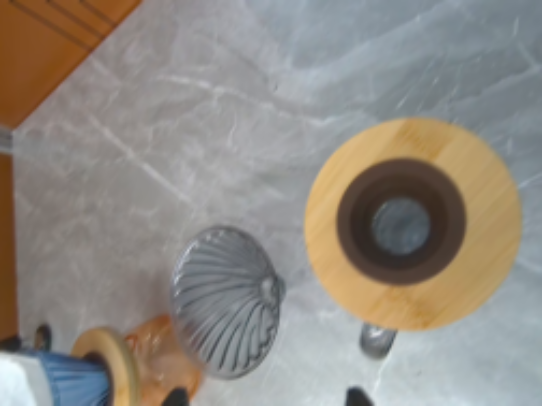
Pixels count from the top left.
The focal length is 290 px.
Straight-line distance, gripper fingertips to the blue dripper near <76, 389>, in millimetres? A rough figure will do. 216mm
